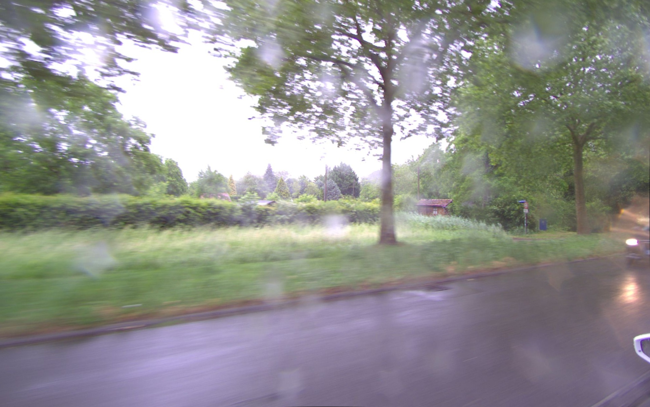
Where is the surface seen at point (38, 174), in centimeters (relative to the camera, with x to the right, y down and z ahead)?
(-1729, -178, 1992)

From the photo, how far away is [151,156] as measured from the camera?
2451 cm

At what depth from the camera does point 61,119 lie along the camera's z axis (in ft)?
69.3

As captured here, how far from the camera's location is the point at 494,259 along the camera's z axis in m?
8.67

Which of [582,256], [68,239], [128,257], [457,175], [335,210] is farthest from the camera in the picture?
[457,175]

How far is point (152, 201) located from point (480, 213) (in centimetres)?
3140

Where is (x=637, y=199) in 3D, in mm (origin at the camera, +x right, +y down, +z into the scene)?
(41977, -793, 45134)

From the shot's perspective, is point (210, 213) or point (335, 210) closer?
point (210, 213)

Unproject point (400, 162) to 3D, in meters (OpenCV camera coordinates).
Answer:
(16.94, -9.64, 77.22)

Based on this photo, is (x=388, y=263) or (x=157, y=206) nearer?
(x=388, y=263)

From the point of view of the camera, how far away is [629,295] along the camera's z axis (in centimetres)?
976

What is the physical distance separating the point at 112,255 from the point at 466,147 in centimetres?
3962

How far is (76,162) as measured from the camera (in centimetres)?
2009

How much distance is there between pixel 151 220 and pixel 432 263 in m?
17.6

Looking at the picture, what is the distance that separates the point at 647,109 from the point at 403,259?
15.2m

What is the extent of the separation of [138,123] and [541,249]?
1023 inches

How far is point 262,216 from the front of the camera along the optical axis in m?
24.9

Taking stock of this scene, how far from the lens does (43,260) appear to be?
11.9m

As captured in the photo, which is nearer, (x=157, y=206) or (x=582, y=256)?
(x=582, y=256)

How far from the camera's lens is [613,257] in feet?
33.9

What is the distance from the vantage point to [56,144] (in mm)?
19934

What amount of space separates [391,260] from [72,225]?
17954mm

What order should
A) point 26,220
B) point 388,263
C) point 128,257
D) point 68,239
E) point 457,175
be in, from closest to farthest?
point 388,263
point 128,257
point 68,239
point 26,220
point 457,175
